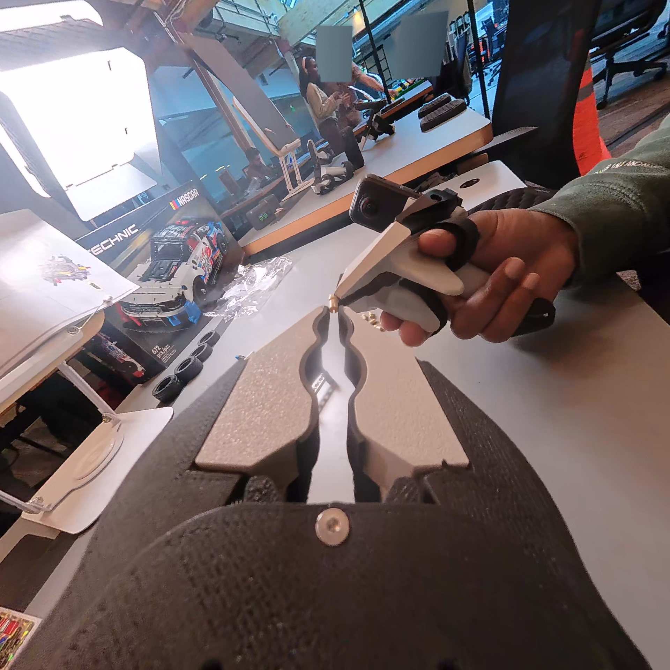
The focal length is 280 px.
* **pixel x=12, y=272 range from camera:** 37.7 cm
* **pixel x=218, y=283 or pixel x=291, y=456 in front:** Pixel x=291, y=456
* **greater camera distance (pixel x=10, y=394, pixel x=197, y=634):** Pixel x=10, y=394
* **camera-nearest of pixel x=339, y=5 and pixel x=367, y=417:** Pixel x=367, y=417
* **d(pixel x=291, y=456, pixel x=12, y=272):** 53.6 cm
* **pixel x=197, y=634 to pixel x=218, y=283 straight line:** 74.1 cm
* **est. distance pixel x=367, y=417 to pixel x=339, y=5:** 697.6 cm
